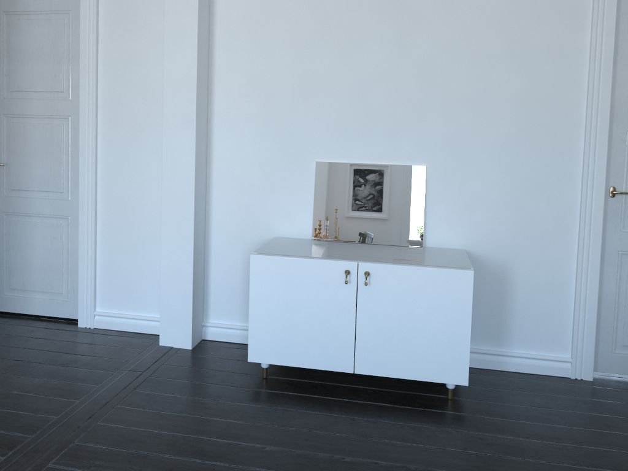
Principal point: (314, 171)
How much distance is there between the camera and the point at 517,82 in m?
3.23

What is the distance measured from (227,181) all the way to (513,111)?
185 cm

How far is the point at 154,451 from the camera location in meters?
2.36

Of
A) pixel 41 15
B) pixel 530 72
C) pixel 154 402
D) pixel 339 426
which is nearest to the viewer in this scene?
pixel 339 426

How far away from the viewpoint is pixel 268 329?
301 centimetres

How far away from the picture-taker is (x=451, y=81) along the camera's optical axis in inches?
130

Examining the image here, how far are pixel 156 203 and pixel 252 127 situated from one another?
86 cm

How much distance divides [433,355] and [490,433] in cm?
44

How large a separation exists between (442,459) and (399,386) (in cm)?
69

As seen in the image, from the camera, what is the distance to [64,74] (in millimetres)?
3840

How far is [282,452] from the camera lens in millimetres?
2381

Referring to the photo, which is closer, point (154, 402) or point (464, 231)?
point (154, 402)

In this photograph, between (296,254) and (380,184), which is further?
(296,254)

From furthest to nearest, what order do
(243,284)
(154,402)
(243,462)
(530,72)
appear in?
1. (243,284)
2. (530,72)
3. (154,402)
4. (243,462)

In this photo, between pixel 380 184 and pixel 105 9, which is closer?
pixel 380 184

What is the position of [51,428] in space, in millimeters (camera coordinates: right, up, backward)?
(-1221, -1195, -2509)

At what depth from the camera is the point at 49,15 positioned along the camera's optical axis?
3837 millimetres

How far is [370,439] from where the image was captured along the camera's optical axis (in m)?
2.51

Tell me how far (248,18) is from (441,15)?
1229mm

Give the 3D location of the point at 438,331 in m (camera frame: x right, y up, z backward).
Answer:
(0.66, -0.84, -2.83)

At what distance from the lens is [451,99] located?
330 cm

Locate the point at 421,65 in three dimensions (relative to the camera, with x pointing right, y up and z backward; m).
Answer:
(0.66, 0.65, -3.33)

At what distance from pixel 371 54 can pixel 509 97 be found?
0.87 m
